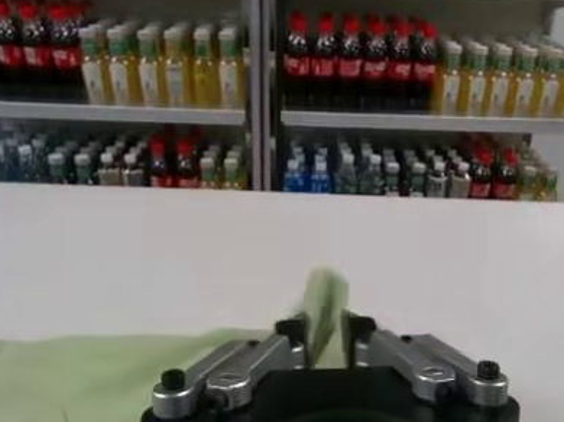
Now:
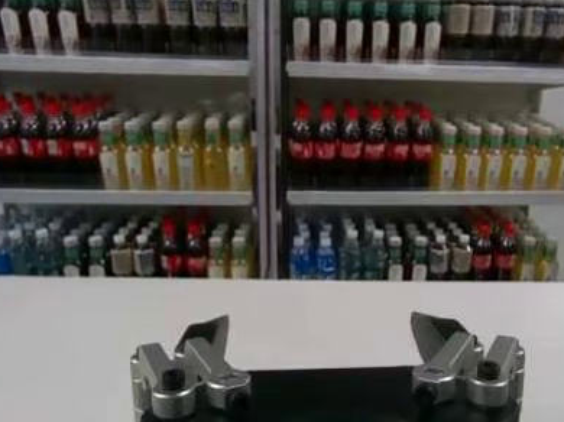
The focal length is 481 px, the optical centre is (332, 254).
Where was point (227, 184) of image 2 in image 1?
[219, 101]
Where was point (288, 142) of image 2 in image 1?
[283, 57]
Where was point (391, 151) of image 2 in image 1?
[391, 70]
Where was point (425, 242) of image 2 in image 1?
[423, 169]
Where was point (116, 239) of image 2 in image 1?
[103, 158]
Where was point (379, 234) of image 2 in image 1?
[376, 160]
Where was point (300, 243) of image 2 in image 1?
[294, 166]
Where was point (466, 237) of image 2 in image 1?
[465, 165]
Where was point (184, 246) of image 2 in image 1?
[174, 167]
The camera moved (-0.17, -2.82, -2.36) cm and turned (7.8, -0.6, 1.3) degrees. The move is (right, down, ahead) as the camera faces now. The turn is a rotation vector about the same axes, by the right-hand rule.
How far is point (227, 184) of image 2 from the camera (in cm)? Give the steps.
Match in image 1: (219, 101)
Lens distortion: small
Without the rotation = (219, 101) rotated by (-7.8, 0.6, -1.3) degrees = (225, 173)
Shift in y = 173 - 184 = -11 px
Pixels from centre = 173 - 254 = -81 px
Depth = (focal length × move down - pixels from centre × move ahead) / shift = (481 × (-2.82) - (-81) × (-2.36)) / (-11) = (-1356.42 - 191.16) / (-11) = -1547.58 / (-11) = 140.7 cm
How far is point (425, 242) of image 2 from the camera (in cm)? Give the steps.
Match in image 1: (423, 169)
Lens distortion: small
Without the rotation = (423, 169) rotated by (-7.8, 0.6, -1.3) degrees = (426, 233)
Shift in y = 233 - 242 = -9 px, too small to triangulate
Depth by eye ≈ 149.4 cm
